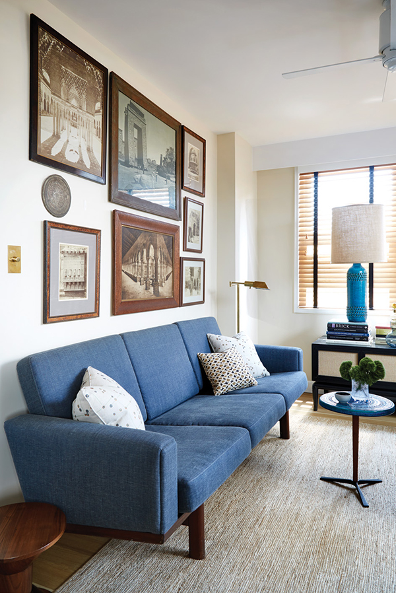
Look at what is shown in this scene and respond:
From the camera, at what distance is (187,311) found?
3.65 meters

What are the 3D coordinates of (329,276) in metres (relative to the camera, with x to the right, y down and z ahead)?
(1.41, -0.21, 4.55)

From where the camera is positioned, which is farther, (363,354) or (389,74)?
(363,354)

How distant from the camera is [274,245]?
15.7ft

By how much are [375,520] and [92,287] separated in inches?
76.0

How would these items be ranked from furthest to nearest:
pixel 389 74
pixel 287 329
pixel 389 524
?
pixel 287 329, pixel 389 74, pixel 389 524

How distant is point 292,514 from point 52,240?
187 centimetres

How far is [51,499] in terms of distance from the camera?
172cm

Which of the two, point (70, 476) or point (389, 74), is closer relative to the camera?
point (70, 476)

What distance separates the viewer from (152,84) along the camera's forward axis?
3123 millimetres

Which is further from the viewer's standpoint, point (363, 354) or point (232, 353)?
point (363, 354)

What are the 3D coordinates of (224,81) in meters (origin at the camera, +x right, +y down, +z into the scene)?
(0.19, -1.54, 3.06)

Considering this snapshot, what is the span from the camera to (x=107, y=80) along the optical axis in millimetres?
2604

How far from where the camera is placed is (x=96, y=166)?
2484 mm

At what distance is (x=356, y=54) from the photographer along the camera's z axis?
2695mm

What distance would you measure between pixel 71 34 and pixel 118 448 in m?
2.17

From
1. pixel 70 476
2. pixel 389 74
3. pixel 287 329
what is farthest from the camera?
pixel 287 329

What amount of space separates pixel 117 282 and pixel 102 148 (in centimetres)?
81

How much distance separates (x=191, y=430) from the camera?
2209 millimetres

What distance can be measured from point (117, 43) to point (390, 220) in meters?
3.01

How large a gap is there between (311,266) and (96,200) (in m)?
2.82

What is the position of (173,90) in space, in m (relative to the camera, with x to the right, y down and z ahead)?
(-0.18, -1.55, 3.21)

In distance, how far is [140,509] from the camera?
5.10 feet
